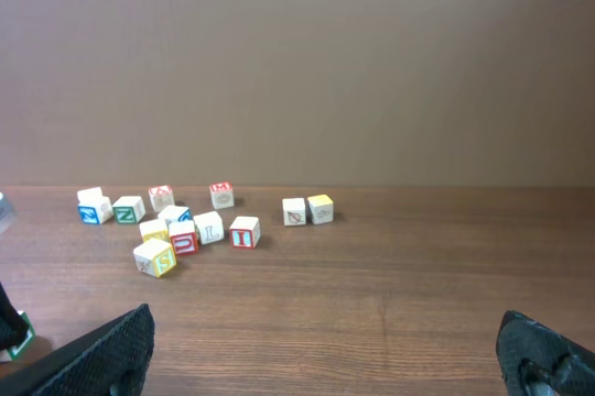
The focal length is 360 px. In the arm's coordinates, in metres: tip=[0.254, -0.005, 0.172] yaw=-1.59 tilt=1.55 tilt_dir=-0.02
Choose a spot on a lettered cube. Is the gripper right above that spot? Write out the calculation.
Lettered cube: at (154, 254)
Where the gripper would land: below the image
Error right in the image ≈ -0.189 m
Error up in the image ≈ 0.254 m
Image right, in the arm's axes = (cos(yaw), sin(yaw)) = (cos(-1.59), sin(-1.59)) = (-0.019, -1.000)
Image up, in the arm's axes = (-sin(yaw), cos(yaw)) = (1.000, -0.019)
Move = error right · image right + error up · image up = -0.189 · (-0.019, -1.000) + 0.254 · (1.000, -0.019) = (0.258, 0.184) m
Goal = tip + move = (0.254, -0.005) + (0.258, 0.184) = (0.512, 0.179) m
Length of the move = √(0.258² + 0.184²) = 0.317 m
Lined up (within 0.02 m)? 0.317 ≥ 0.02, so no
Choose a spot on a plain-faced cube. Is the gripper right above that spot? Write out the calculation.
Plain-faced cube: at (321, 204)
Where the gripper would land: below the image
Error right in the image ≈ -0.008 m
Error up in the image ≈ 0.381 m
Image right, in the arm's axes = (cos(yaw), sin(yaw)) = (cos(-1.59), sin(-1.59)) = (-0.019, -1.000)
Image up, in the arm's axes = (-sin(yaw), cos(yaw)) = (1.000, -0.019)
Move = error right · image right + error up · image up = -0.008 · (-0.019, -1.000) + 0.381 · (1.000, -0.019) = (0.381, 0.001) m
Goal = tip + move = (0.254, -0.005) + (0.381, 0.001) = (0.635, -0.004) m
Length of the move = √(0.381² + 0.001²) = 0.381 m
Lined up (within 0.02 m)? 0.381 ≥ 0.02, so no
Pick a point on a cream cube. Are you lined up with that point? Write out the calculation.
Cream cube: at (208, 220)
Where the gripper would land: below the image
Error right in the image ≈ -0.152 m
Error up in the image ≈ 0.330 m
Image right, in the arm's axes = (cos(yaw), sin(yaw)) = (cos(-1.59), sin(-1.59)) = (-0.019, -1.000)
Image up, in the arm's axes = (-sin(yaw), cos(yaw)) = (1.000, -0.019)
Move = error right · image right + error up · image up = -0.152 · (-0.019, -1.000) + 0.330 · (1.000, -0.019) = (0.333, 0.146) m
Goal = tip + move = (0.254, -0.005) + (0.333, 0.146) = (0.587, 0.141) m
Length of the move = √(0.333² + 0.146²) = 0.364 m
Lined up (within 0.02 m)? 0.364 ≥ 0.02, so no
